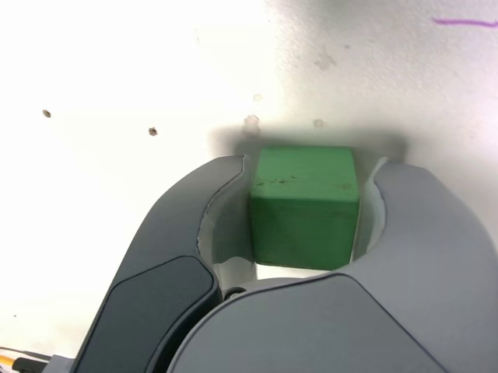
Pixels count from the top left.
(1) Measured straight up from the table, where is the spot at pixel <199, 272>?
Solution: 8.4 cm
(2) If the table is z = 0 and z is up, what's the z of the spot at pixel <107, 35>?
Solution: 0.0 cm
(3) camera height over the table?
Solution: 12.8 cm
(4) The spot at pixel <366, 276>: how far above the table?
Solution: 8.5 cm
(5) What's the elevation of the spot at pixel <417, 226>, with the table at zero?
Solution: 6.8 cm
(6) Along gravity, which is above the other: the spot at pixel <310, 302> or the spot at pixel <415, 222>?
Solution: the spot at pixel <310, 302>
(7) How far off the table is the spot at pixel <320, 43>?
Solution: 0.0 cm
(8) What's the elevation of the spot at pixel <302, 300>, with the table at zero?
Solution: 9.2 cm
